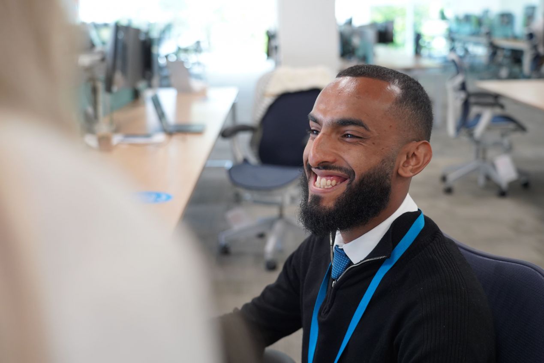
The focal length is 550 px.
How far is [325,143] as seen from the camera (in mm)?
1040

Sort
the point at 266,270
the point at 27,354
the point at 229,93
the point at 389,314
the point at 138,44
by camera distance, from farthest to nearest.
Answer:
the point at 229,93 > the point at 138,44 > the point at 266,270 > the point at 389,314 > the point at 27,354

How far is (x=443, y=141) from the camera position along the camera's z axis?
19.2 feet

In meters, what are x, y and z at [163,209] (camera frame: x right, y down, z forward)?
(-0.35, 0.09, 1.74)

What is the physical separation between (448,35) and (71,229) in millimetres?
13166

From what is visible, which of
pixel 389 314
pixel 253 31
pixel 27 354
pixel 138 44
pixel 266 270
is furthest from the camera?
pixel 253 31

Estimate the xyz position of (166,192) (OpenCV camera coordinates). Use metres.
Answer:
(-0.39, 0.04, 2.02)

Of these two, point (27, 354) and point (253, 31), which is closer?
point (27, 354)

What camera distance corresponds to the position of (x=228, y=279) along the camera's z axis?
2.99 m

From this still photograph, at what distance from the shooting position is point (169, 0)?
11.6 meters

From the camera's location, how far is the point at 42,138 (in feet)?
0.98

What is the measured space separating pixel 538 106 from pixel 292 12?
220 centimetres

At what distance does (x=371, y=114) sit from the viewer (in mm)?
1005

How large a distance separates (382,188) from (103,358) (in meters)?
0.79

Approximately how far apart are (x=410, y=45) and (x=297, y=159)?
10.9 meters

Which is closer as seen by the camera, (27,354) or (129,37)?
(27,354)

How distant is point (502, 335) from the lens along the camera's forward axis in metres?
1.02

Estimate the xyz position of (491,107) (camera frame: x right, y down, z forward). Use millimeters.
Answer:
(1626, -552, 4051)

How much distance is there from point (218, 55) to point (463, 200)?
9724mm

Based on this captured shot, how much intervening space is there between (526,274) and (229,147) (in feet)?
16.1

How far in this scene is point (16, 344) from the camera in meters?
0.28

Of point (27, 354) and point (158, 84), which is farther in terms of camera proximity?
point (158, 84)

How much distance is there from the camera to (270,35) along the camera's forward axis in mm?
8055
